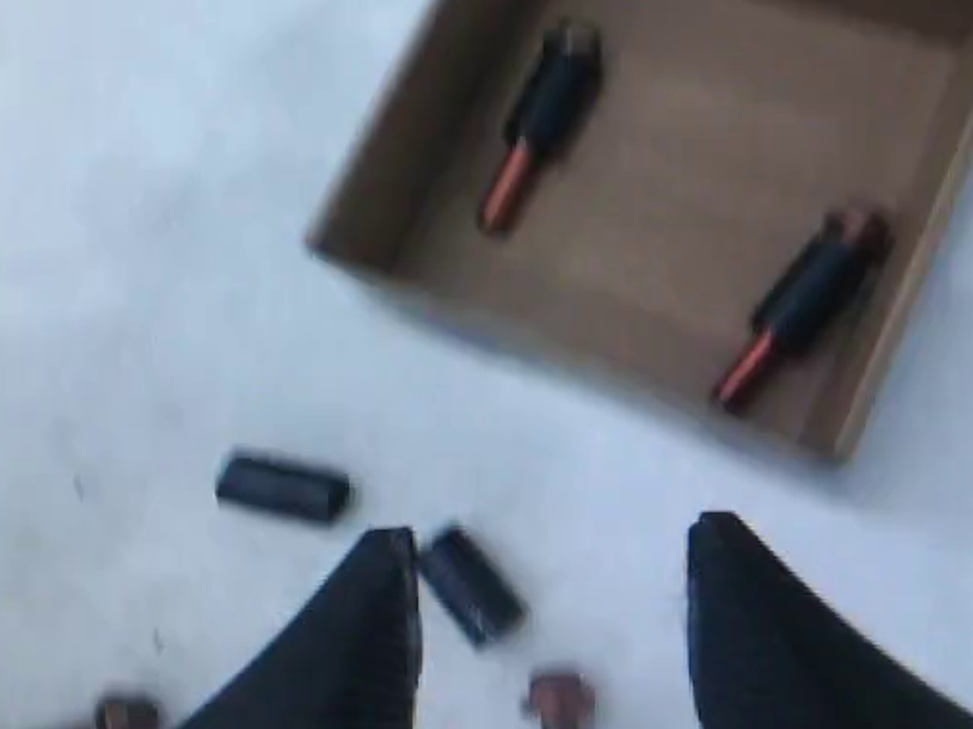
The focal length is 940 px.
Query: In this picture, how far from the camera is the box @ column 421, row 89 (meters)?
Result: 0.255 m.
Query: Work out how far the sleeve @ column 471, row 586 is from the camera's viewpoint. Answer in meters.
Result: 0.238 m.
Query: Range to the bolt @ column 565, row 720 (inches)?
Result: 9.3 in.
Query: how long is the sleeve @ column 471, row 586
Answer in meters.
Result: 0.029 m.
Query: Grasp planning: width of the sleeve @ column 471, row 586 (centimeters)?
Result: 1.7 cm.
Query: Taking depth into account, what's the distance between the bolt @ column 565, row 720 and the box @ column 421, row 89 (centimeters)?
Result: 16.7 cm.
